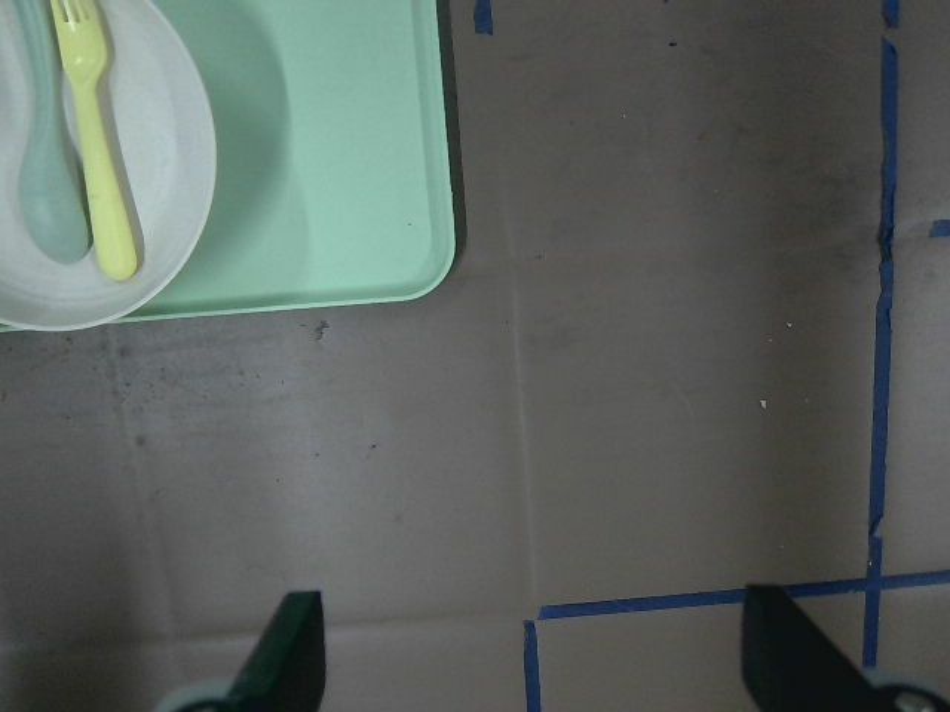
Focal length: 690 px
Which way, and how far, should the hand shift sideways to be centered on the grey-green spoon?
269 mm to the left

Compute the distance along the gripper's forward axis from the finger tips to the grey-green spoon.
260 mm

